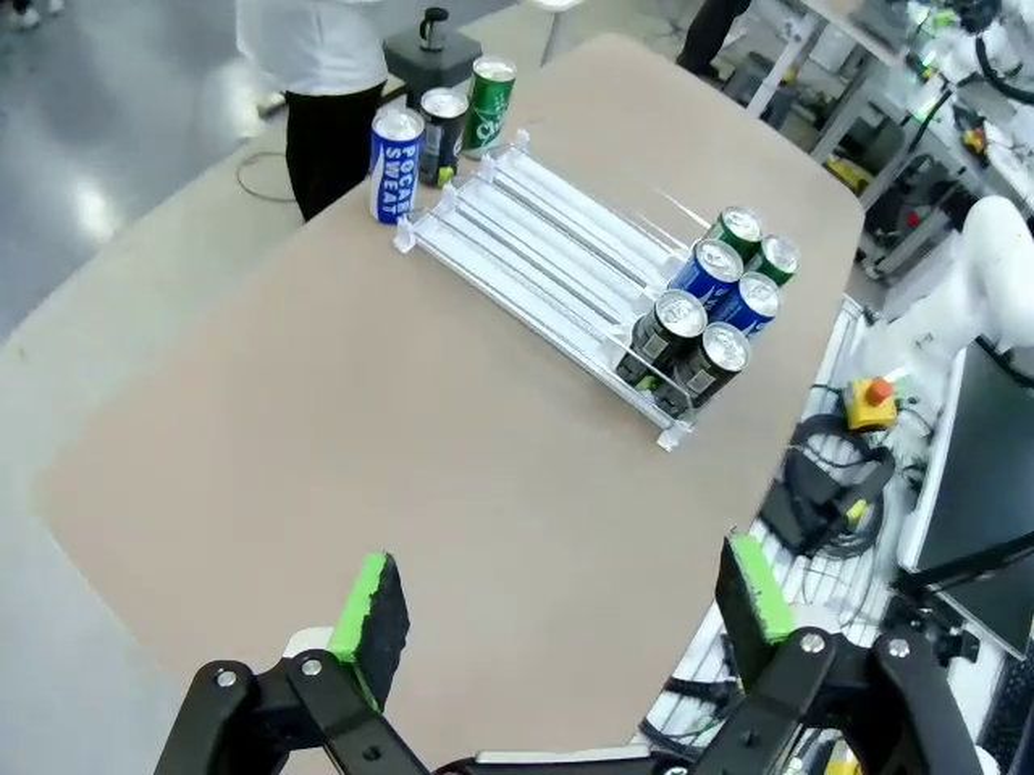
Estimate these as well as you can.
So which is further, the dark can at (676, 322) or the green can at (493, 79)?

The green can

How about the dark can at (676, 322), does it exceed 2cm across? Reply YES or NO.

YES

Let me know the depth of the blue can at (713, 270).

53.3cm

